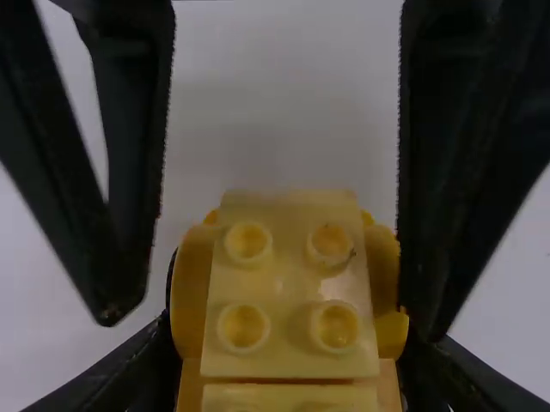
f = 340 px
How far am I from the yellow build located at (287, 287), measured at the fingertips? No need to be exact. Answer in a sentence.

The gap is 31 mm.

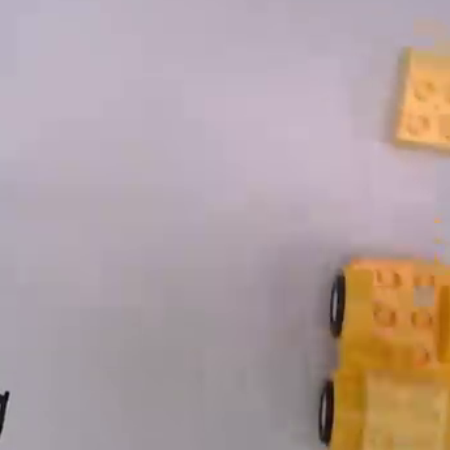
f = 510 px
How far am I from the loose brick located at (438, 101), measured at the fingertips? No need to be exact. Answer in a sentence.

The gap is 174 mm.

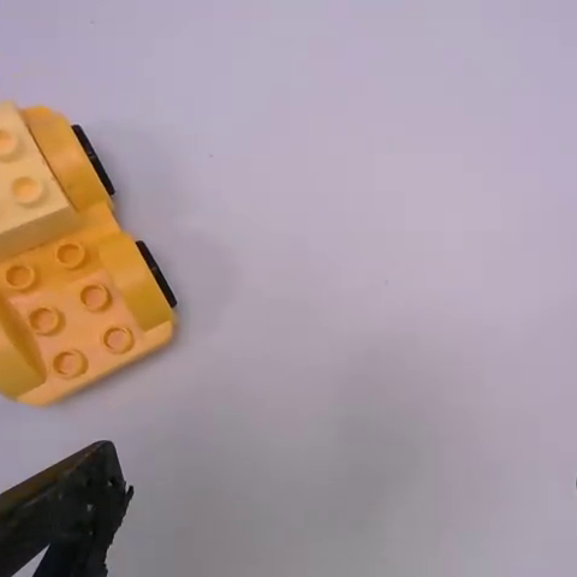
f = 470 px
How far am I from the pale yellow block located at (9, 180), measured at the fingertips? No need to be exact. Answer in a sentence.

The gap is 129 mm.

